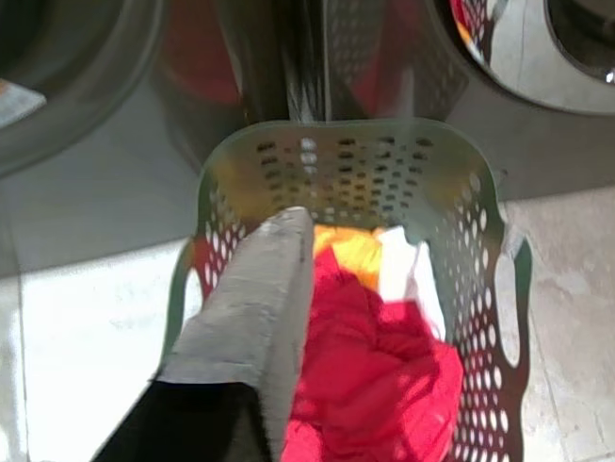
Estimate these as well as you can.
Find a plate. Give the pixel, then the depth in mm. I'd need a view that shows the plate, and this one doesn't.
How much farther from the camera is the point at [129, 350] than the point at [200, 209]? About 280 millimetres.
